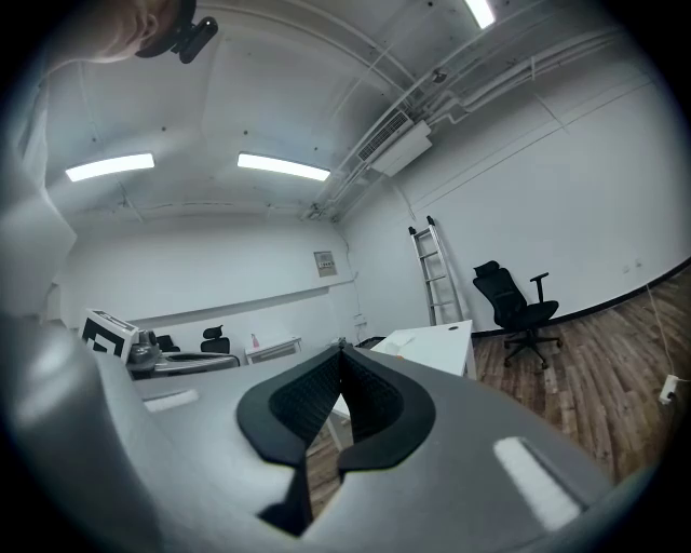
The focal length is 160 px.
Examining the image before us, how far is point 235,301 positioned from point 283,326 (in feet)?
2.622

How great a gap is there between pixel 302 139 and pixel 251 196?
1.207m

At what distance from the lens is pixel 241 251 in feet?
7.346

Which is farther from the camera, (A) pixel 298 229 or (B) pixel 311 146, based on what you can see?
(A) pixel 298 229

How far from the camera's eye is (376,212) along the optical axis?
2.757m

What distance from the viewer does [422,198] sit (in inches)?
82.77

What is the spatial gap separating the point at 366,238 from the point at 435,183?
1509 mm

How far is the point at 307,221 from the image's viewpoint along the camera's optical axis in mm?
3096

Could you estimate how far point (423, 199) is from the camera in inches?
82.35

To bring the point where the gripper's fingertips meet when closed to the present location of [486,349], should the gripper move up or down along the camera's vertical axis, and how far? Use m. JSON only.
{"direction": "down", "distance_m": 0.842}

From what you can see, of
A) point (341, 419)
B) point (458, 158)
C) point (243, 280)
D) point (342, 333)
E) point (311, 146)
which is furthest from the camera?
point (342, 333)

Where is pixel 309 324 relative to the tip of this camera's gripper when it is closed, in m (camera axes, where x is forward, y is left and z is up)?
(2.483, 0.621, -0.880)

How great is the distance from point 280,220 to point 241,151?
5.249 ft

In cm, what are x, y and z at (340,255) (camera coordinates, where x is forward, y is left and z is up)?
(332.6, 13.0, 27.6)

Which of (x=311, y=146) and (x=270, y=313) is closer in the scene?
(x=311, y=146)

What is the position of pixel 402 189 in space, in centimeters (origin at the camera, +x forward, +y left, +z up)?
(232.4, -86.6, 124.2)

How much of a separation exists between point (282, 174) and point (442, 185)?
2290 millimetres

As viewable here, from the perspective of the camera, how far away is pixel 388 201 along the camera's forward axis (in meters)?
2.545

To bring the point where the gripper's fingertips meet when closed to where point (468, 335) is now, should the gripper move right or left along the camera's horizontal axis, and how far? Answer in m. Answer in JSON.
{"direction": "right", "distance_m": 0.600}

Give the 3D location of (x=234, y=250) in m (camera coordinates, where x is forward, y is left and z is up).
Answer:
(2.180, 1.709, 0.285)

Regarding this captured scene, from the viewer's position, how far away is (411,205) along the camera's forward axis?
225.1 cm

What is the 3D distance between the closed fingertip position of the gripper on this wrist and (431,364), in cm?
65.6

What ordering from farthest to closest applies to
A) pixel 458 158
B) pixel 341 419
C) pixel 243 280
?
pixel 243 280, pixel 458 158, pixel 341 419

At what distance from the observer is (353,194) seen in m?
2.946

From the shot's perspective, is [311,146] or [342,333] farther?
[342,333]

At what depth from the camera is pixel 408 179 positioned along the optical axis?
2.208 m

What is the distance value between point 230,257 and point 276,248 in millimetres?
754
